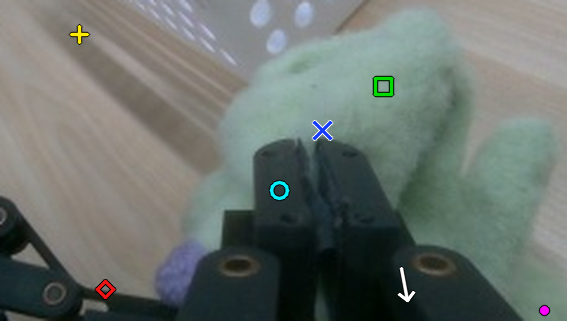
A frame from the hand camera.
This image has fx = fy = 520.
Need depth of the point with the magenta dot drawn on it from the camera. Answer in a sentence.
The point with the magenta dot drawn on it has a depth from the camera of 11.3 centimeters.

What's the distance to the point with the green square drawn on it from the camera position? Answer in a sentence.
Looking through the camera, the point with the green square drawn on it is about 9.2 centimeters away.

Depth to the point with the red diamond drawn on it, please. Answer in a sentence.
The camera is separated from the point with the red diamond drawn on it by 19.2 centimeters.

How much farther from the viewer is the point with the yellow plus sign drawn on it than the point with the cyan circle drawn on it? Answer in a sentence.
Measured from the camera, the point with the yellow plus sign drawn on it sits behind the point with the cyan circle drawn on it by 21.0 centimeters.

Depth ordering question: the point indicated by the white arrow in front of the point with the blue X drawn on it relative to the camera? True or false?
true

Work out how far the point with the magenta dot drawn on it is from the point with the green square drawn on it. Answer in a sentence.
The estimated distance from the point with the green square drawn on it to the point with the magenta dot drawn on it is 6.2 centimeters.

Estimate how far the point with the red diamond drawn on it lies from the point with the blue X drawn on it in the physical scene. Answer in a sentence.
Between the point with the blue X drawn on it and the point with the red diamond drawn on it, the distance is 13.3 centimeters.

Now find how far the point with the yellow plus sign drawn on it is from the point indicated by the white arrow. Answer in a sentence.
distance from the point indicated by the white arrow to the point with the yellow plus sign drawn on it is roughly 28.1 centimeters

